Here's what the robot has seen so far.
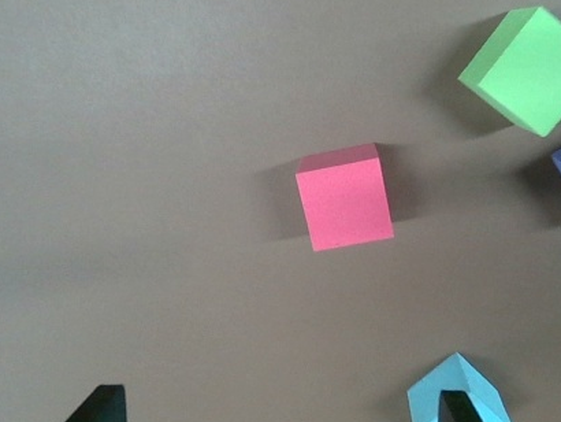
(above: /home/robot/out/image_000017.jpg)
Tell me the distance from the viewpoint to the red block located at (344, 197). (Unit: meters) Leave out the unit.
0.374

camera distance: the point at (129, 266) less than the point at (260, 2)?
no

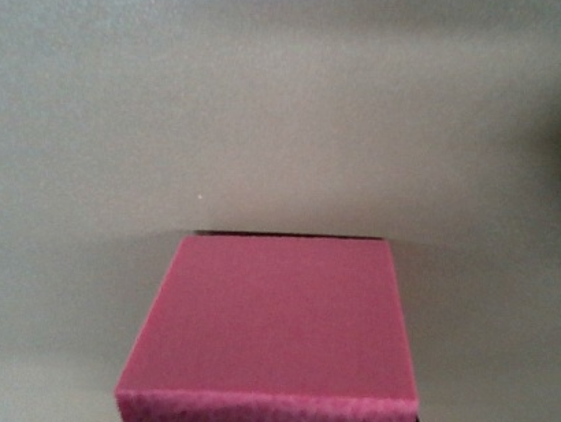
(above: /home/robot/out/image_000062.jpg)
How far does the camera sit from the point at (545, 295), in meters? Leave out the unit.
0.157

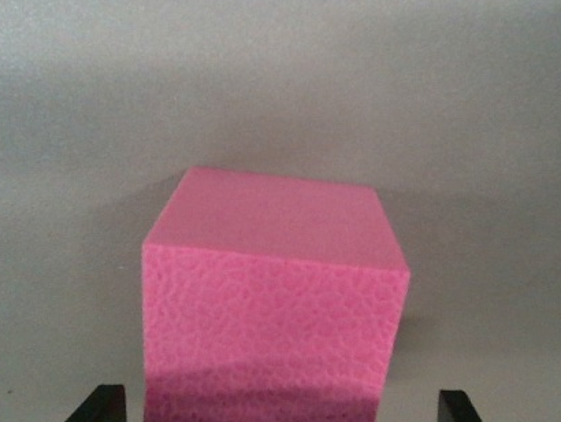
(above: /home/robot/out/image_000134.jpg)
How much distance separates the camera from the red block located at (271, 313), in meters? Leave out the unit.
0.125

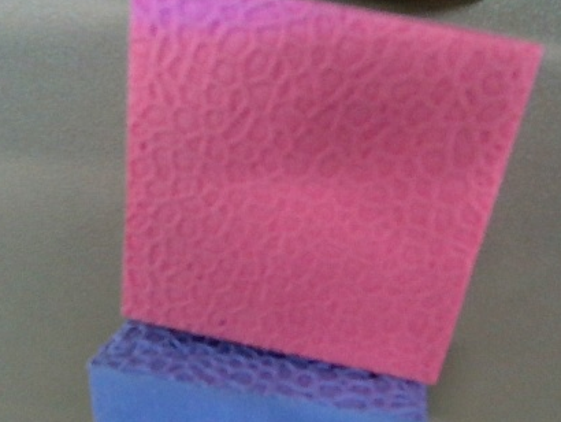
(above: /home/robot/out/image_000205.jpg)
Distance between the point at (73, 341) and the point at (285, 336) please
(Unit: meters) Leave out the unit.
0.116

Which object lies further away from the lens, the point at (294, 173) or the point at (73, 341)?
point at (73, 341)

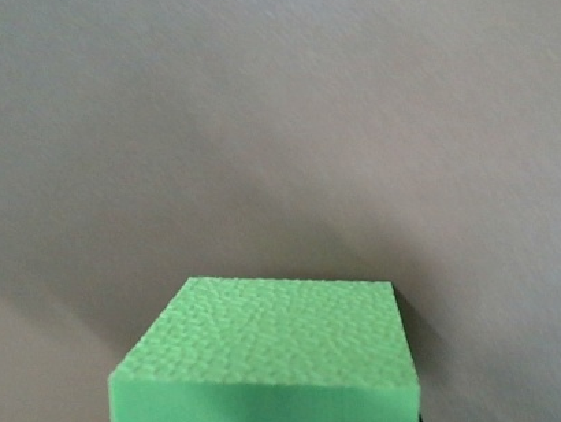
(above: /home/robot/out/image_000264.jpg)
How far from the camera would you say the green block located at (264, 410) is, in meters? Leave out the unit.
0.101

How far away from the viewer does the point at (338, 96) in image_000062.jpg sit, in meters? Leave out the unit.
0.136

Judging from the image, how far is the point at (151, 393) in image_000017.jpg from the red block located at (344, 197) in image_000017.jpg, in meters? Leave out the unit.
0.288

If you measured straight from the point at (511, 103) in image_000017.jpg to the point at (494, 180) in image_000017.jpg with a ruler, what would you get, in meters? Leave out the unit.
0.093

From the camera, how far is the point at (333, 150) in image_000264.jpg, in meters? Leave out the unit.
0.156

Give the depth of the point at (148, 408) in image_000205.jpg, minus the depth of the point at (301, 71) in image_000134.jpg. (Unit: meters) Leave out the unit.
-0.063

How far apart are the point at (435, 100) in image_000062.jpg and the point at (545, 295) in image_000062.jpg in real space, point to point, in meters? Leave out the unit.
0.072

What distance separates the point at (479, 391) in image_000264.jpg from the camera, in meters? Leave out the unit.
0.159

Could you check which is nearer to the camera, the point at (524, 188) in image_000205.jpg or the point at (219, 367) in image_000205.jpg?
point at (219, 367) in image_000205.jpg

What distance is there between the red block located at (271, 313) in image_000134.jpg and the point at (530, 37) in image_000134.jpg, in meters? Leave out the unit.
0.111

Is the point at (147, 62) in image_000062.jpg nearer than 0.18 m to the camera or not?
yes

